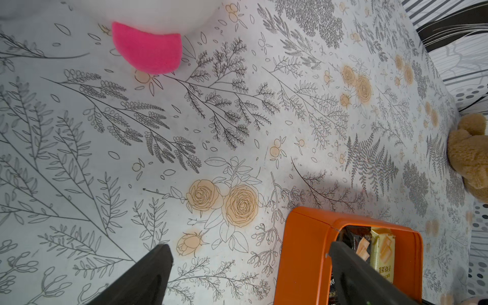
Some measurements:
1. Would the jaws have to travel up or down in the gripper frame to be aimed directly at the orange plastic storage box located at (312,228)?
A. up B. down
B
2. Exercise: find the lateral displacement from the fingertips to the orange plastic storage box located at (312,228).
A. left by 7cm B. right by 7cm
B
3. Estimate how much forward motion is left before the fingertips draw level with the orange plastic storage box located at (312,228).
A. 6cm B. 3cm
A
